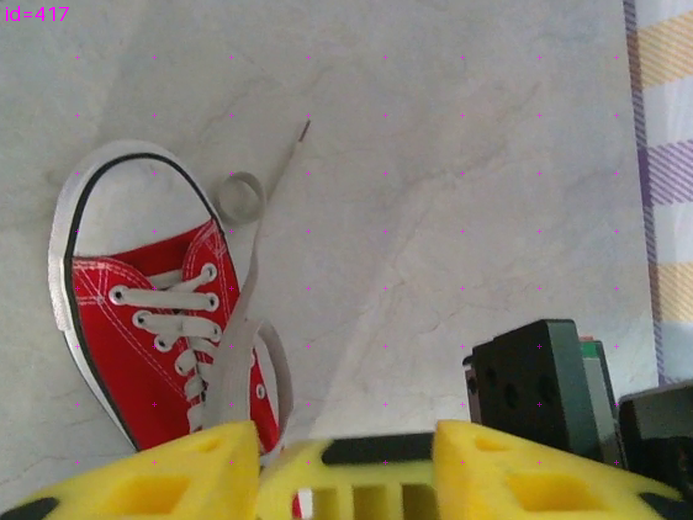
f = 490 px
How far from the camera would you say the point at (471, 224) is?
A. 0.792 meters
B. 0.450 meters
B
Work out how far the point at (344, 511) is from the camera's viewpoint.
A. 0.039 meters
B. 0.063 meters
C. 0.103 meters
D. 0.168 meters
C
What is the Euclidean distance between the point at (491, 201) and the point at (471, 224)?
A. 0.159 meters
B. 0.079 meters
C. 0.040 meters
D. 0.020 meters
C
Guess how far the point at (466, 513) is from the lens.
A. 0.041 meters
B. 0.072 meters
B
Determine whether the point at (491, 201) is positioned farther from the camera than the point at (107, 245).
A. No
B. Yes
B
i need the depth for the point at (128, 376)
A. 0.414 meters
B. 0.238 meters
B
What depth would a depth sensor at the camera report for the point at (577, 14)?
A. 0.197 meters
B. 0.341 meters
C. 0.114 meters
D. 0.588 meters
D
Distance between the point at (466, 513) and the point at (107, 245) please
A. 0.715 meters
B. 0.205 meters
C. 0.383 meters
B
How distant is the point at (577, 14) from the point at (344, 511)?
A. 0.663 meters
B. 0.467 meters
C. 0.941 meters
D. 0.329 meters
A
